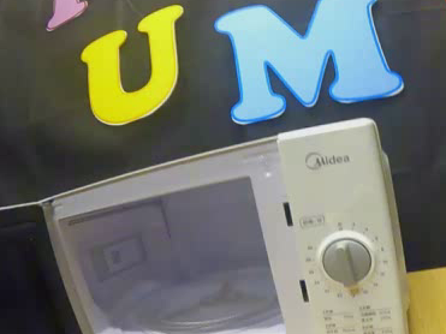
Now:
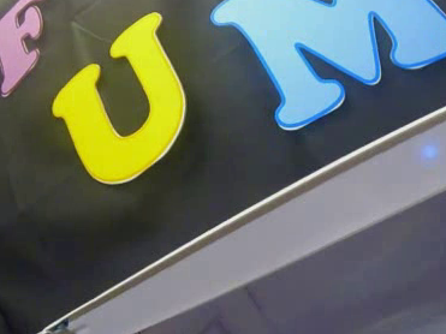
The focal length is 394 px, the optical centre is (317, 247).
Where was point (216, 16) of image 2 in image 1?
[220, 23]
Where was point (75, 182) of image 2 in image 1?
[79, 113]
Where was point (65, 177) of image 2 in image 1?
[73, 108]
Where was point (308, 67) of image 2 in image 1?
[267, 81]
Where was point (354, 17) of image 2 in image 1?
[315, 51]
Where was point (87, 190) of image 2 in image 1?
[85, 122]
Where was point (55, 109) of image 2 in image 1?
[83, 55]
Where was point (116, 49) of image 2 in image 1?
[142, 25]
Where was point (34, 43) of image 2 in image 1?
out of view
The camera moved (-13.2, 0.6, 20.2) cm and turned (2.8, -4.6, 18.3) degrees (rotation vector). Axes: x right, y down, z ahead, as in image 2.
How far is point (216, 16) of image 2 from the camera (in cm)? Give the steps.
Same point in image 1: (220, 23)
Lens distortion: too large to triangulate
Depth ≈ 52.6 cm
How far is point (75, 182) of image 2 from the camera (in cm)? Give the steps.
Same point in image 1: (79, 113)
Lens distortion: too large to triangulate
Depth ≈ 63.6 cm
